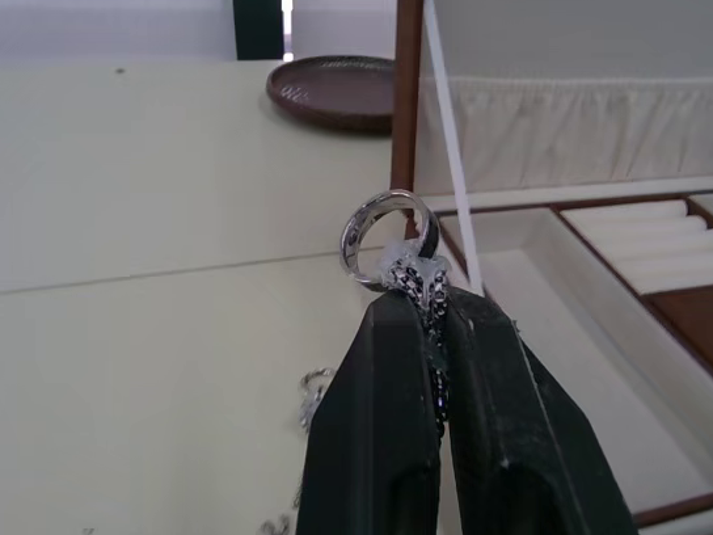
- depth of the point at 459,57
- Around 9.7 inches.
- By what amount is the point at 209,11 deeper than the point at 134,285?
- Around 19.7 inches.
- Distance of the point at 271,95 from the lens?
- Around 18.4 inches.
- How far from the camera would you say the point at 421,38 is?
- Around 8.9 inches.
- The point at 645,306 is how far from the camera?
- Around 7.7 inches.
